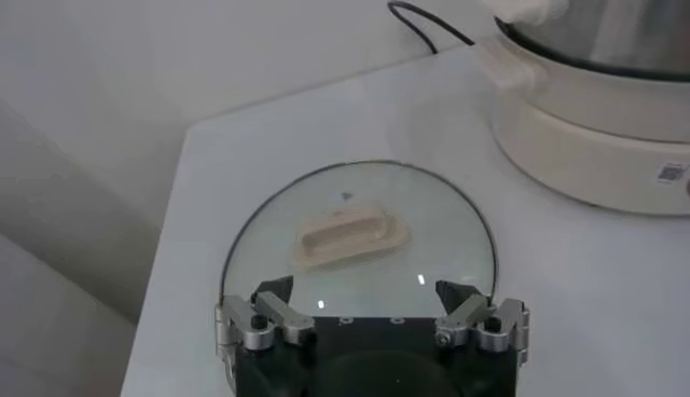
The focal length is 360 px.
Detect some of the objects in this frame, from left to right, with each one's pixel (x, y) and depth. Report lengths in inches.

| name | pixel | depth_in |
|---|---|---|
| glass pot lid | [368, 238] | 13.3 |
| white electric cooker | [593, 105] | 11.0 |

